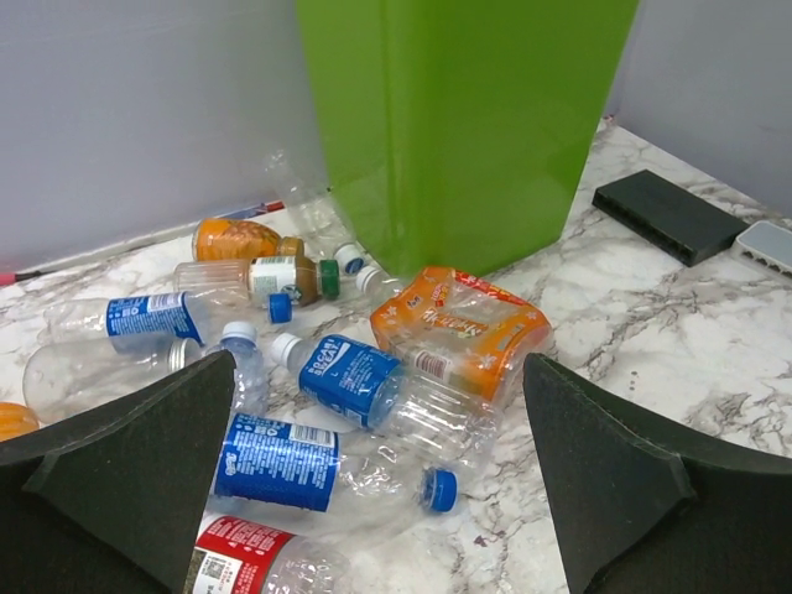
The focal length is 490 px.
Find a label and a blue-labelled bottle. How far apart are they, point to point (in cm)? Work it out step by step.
Label: pixel (344, 371), depth ≈ 39.8 cm
Blue-labelled bottle: pixel (449, 426), depth ≈ 42.4 cm
Gap in the image plane ≈ 10.3 cm
Depth gap = 42.4 − 39.8 = 2.6 cm
Total distance = √(gap in the image plane² + depth gap²) = √(10.3² + 2.6²) = 10.6 cm
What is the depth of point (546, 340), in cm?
43.4
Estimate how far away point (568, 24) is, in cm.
39.3
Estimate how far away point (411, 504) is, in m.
0.380
